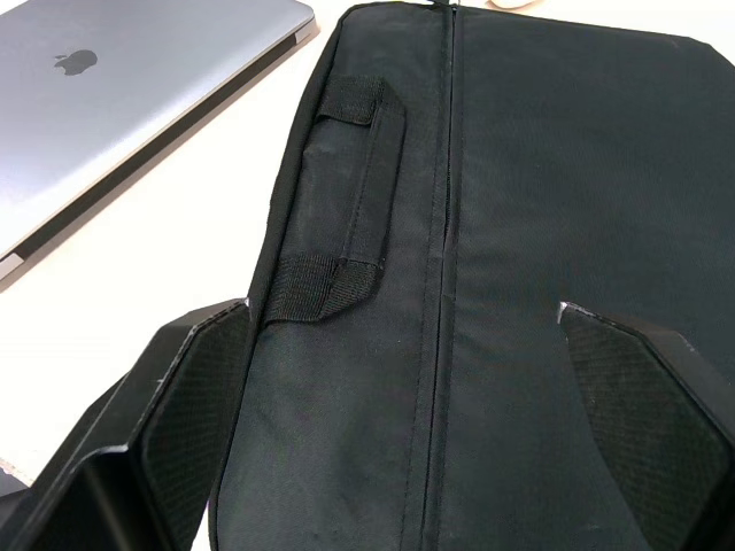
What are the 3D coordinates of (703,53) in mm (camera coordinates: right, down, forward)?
(233, -152, 304)

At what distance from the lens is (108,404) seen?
0.209 feet

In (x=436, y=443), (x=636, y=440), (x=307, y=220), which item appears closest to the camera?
(x=636, y=440)

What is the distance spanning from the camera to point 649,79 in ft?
0.972

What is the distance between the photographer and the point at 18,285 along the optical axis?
0.235 meters

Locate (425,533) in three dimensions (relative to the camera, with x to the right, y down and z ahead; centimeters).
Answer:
(2.3, 9.7, 16.7)

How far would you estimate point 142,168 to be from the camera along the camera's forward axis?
27.9 cm

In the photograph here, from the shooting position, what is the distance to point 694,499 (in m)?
0.063

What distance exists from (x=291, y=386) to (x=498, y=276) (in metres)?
0.114

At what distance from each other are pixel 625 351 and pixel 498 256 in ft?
0.503

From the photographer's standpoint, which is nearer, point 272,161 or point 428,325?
point 428,325

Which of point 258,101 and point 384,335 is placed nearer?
point 384,335

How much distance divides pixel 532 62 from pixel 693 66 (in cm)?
10.9

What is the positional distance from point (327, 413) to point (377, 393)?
23mm

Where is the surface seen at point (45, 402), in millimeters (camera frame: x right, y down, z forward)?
(-144, 58, 201)

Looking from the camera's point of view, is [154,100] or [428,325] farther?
[154,100]

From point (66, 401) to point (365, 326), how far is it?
140 millimetres

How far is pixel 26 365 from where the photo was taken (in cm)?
21.1

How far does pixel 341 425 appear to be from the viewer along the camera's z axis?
189 mm

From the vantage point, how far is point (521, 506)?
6.72 inches

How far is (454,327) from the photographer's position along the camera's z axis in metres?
0.211

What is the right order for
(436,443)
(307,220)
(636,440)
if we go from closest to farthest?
(636,440) < (436,443) < (307,220)

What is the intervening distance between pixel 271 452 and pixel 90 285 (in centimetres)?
13.6
